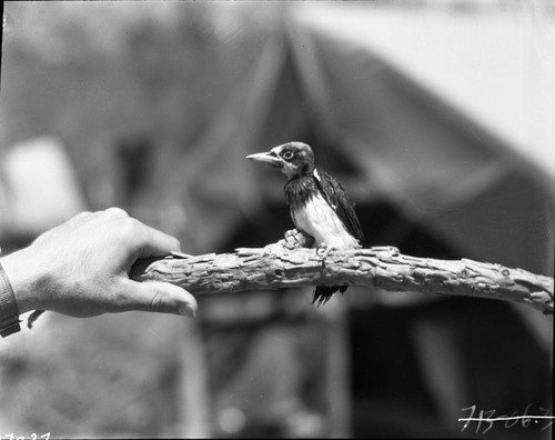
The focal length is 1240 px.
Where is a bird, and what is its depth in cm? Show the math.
Location: (315, 205)
Edge pixels: (286, 143), (346, 288)
Size in the image = √((346 − 286)² + (288 − 143)²) = 157 px
Actual size ≈ 13.3 cm
Depth = focal length × actual size ÷ size in the image = 1240 × 13.3 ÷ 157 = 105.0 cm
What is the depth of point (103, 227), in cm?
105.2
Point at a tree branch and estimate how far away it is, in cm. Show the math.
Location: (347, 270)
Edge pixels: (134, 267), (551, 280)
Size in the image = √((551 − 134)² + (280 − 267)²) = 417 px
Actual size ≈ 33.5 cm
Depth = focal length × actual size ÷ size in the image = 1240 × 33.5 ÷ 417 = 99.6 cm
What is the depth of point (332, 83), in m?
1.181
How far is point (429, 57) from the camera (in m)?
1.071
